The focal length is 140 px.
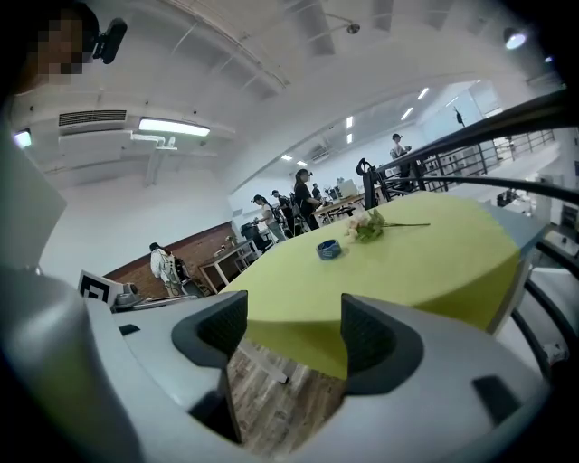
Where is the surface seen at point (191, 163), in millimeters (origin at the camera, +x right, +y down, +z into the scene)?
(-2496, -1673, 2831)

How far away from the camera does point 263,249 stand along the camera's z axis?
3.681 metres

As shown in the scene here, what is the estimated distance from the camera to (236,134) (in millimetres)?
2824

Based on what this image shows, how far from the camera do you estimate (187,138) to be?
84.38 inches

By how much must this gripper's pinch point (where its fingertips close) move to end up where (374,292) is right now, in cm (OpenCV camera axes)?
(18.1, 7.7, 13.3)

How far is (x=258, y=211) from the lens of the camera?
15.343 ft

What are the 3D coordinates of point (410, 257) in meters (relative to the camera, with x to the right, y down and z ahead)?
(0.293, 0.069, 0.267)

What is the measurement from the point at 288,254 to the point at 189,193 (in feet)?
11.083

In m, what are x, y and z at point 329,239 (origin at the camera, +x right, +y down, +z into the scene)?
(0.203, 0.051, 0.682)

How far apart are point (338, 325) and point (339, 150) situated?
687.4cm

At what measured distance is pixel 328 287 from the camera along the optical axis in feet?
1.094

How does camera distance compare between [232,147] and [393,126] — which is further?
[393,126]

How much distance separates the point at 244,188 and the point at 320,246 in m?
4.492

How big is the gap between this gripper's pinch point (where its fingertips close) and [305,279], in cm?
34.0

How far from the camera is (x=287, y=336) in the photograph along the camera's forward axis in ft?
0.969

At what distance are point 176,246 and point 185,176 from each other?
176.4 centimetres

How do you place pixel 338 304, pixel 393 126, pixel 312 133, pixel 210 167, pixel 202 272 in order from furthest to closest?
1. pixel 393 126
2. pixel 210 167
3. pixel 202 272
4. pixel 312 133
5. pixel 338 304

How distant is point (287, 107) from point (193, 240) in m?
3.486

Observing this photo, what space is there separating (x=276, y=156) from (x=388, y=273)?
297.7 centimetres

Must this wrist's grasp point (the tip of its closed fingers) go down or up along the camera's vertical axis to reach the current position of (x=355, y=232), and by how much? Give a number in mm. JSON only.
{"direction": "up", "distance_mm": 40}

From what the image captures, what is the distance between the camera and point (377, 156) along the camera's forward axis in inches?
195.37

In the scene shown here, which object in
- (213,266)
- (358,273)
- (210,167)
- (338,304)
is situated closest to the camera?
(338,304)

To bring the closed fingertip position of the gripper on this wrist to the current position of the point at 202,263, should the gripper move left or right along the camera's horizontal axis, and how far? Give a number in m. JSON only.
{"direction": "left", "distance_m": 1.970}

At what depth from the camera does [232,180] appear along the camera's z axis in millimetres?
3374

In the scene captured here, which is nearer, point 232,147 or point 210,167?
point 232,147

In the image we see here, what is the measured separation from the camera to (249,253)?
350.2 centimetres

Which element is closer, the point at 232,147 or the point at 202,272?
the point at 202,272
